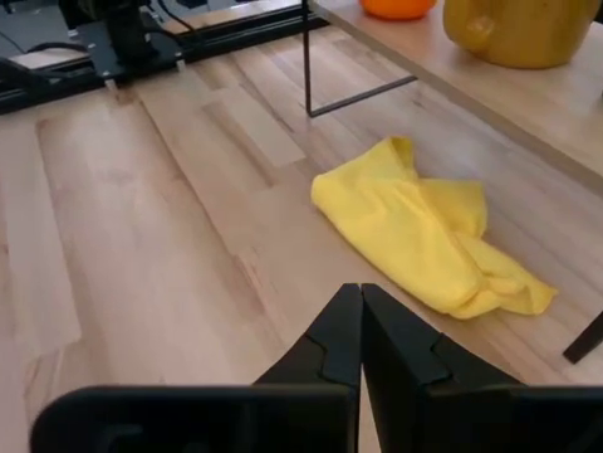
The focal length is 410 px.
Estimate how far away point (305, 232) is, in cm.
40.8
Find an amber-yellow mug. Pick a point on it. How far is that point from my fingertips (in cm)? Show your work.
Where the fingertips would meet: at (366, 298), depth: about 10.9 cm
Amber-yellow mug: at (520, 33), depth: about 29.8 cm
Ahead = object depth - fingertip depth = 29.8 - 10.9 = 18.9 cm
Right of the fingertips: about 13.2 cm
Down from the fingertips: about -16.2 cm
Distance = sqrt(ahead^2 + right^2 + down^2) = sqrt(18.9^2 + 13.2^2 + (-16.2)^2) = 28.2 cm
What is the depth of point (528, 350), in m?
0.32
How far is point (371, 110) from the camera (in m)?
0.56
